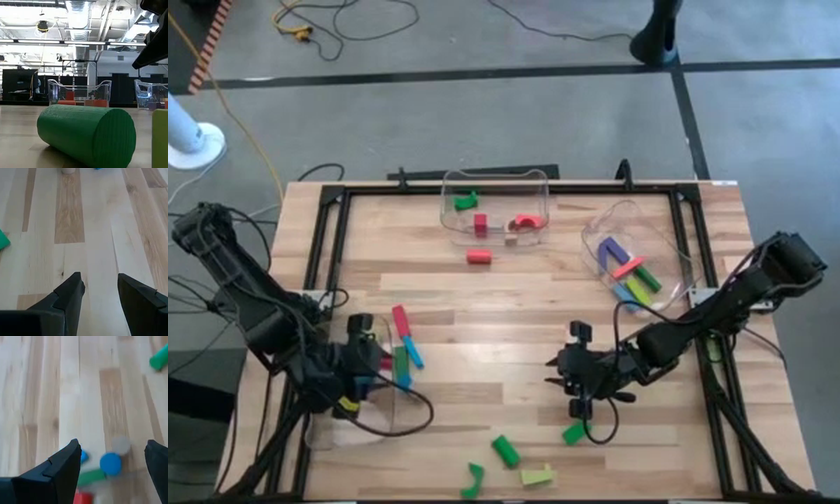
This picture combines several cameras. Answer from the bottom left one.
Test item: indicate whether the tan cylinder at (x=121, y=445) is located left or right of the gripper. -> right
Test item: indicate whether the green bar at (x=89, y=475) is located left or right of the gripper. -> left
Distance between end-effector fingertips and the blue cylinder at (x=110, y=463), in mm? -> 104
What's the vertical misalignment between the gripper heading and the green bar at (x=89, y=475), seen in the wrist cam, in mm? -> down 111
